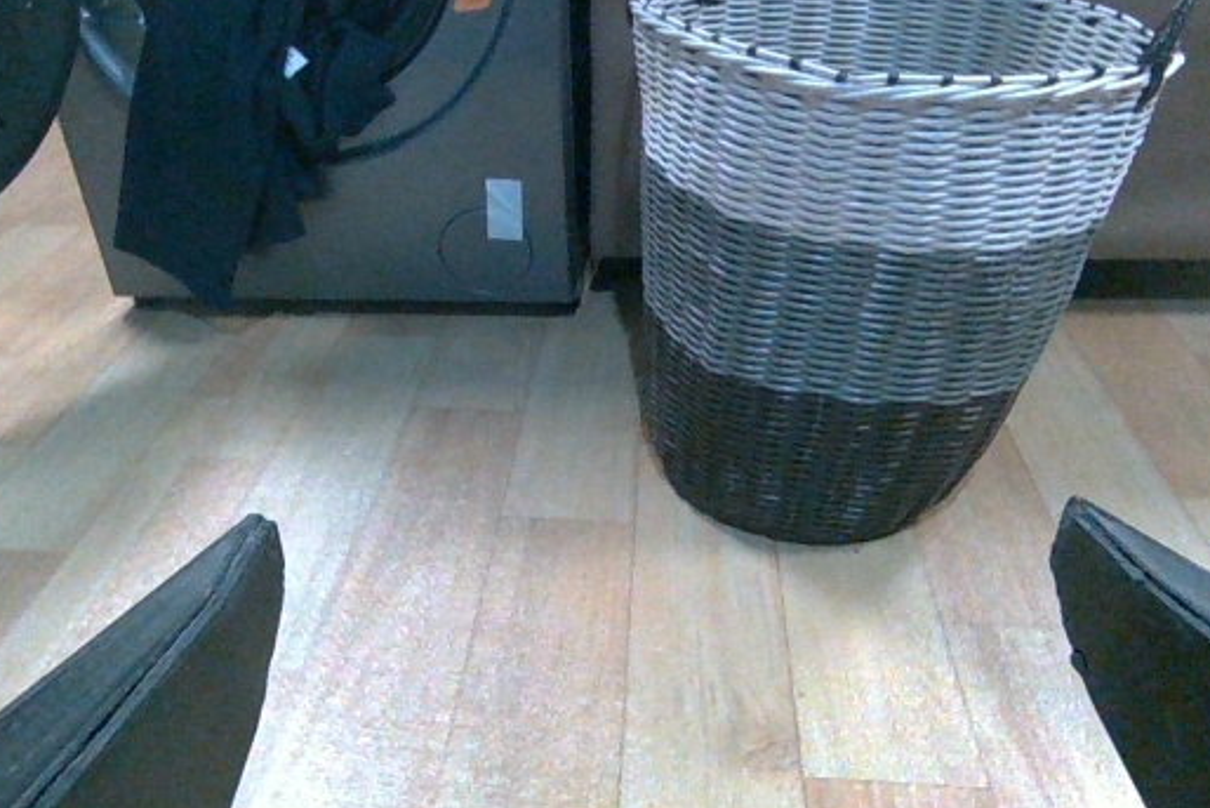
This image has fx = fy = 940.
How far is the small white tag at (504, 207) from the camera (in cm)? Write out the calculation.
Actual size ≈ 7.0 cm
Edges: (504, 180), (504, 239)
Size in pixels = 239 − 180 = 59 px
Depth = focal length × actual size ÷ size in pixels = 940 × 7.0 ÷ 59 = 111.5 cm
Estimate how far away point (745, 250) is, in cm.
71.0
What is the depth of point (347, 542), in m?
0.835
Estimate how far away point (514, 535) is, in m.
0.839
